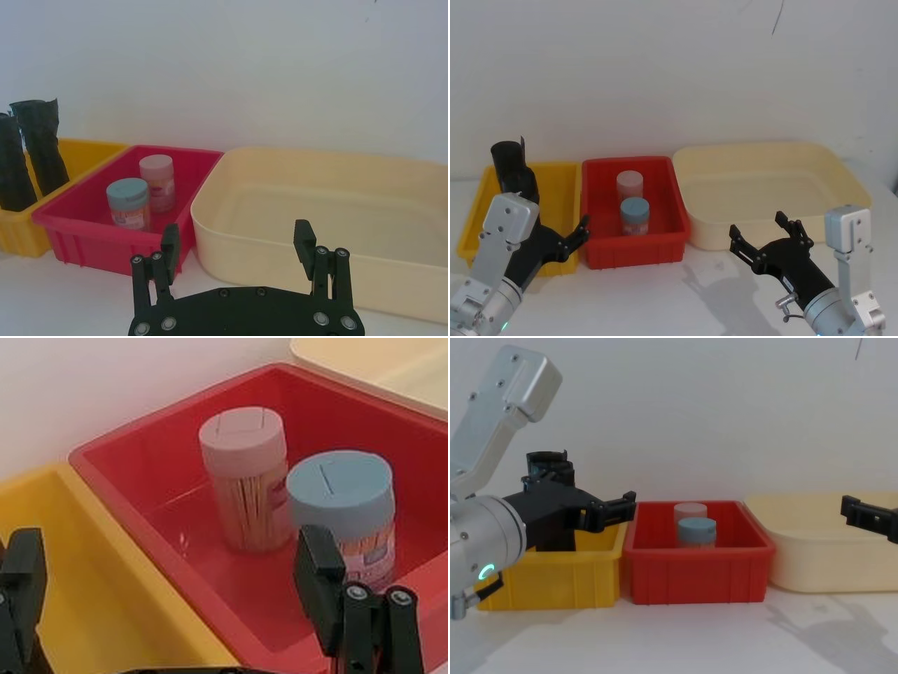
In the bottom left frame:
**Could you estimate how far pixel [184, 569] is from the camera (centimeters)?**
27.4 centimeters

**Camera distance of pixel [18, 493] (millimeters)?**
392 millimeters

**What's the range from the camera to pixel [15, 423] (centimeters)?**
41.1 centimeters

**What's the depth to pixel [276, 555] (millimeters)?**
389 millimeters

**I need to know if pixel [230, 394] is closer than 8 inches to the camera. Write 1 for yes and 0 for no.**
0

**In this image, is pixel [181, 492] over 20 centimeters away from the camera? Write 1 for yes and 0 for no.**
1

